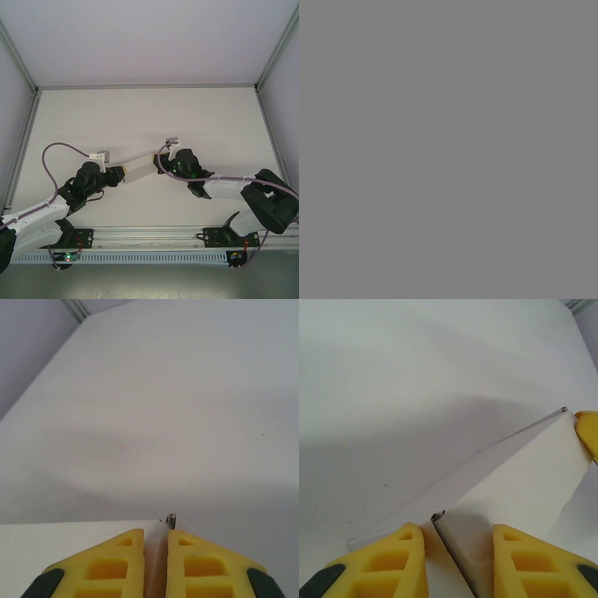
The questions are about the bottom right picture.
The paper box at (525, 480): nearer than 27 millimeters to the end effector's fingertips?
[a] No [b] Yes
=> [a]
